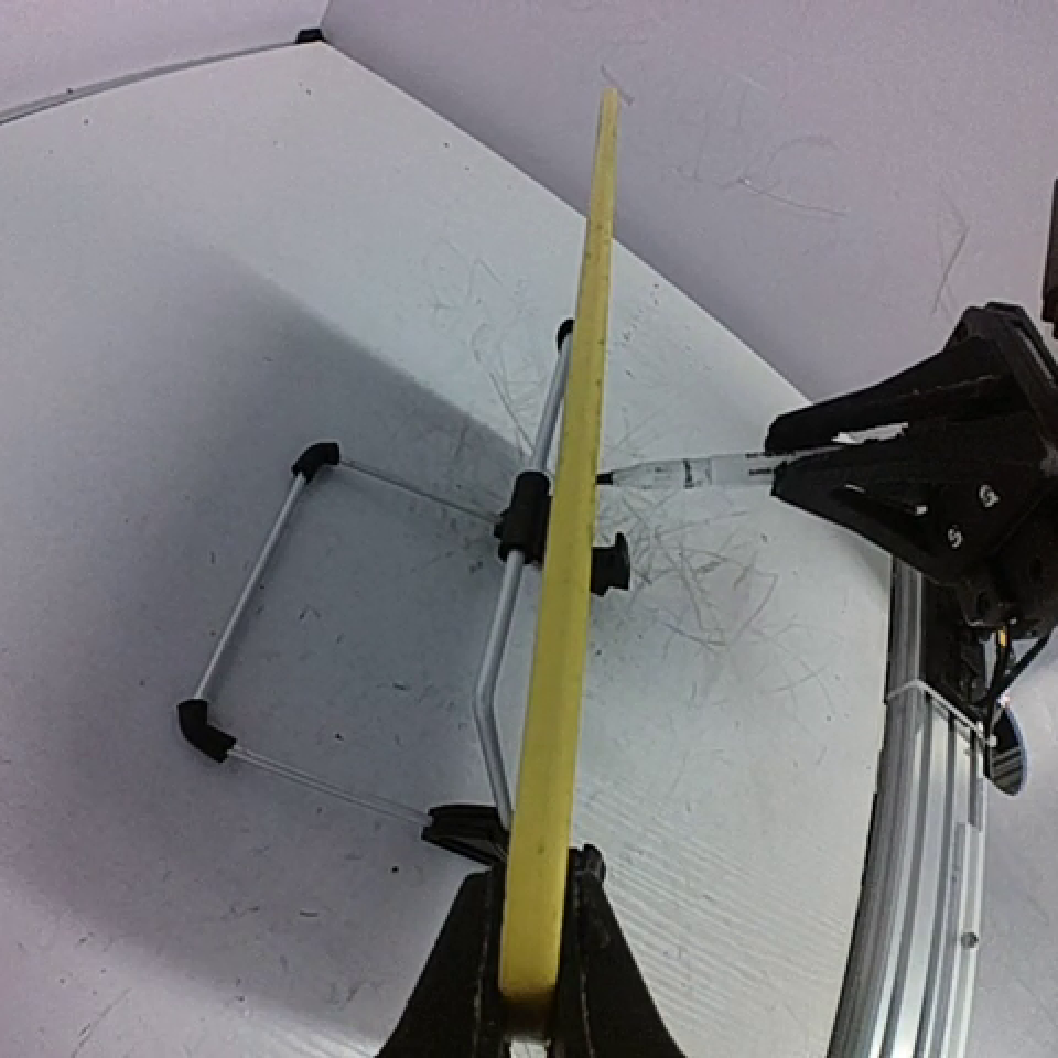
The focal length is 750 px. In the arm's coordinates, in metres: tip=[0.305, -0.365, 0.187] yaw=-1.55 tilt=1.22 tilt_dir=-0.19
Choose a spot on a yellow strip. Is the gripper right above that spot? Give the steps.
Yellow strip: pixel (534, 913)
Going straight down, the gripper lands at: (284, 976)
Error right in the picture: about -0.013 m, after correcting for the viewing angle (in raw pixels, the point is right of the landing spot)
Error up in the picture: about -0.008 m, after correcting for the viewing angle (in raw pixels, the point is above the landing spot)
Picture right, in the arm's axes = (cos(yaw), sin(yaw)) = (cos(-1.55), sin(-1.55)) = (0.021, -1.000)
Picture up, in the arm's axes = (-sin(yaw), cos(yaw)) = (1.000, 0.021)
Move = error right * picture right + error up * picture up = -0.013 * (0.021, -1.000) + (-0.008) * (1.000, 0.021) = (-0.008, 0.013) m
New position = tip + move = (0.305, -0.365) + (-0.008, 0.013) = (0.297, -0.352) m
Length of the move = sqrt((-0.008)^2 + 0.013^2) = 0.015 m
Lined up (within 0.02 m)? 0.015 < 0.02, so yes
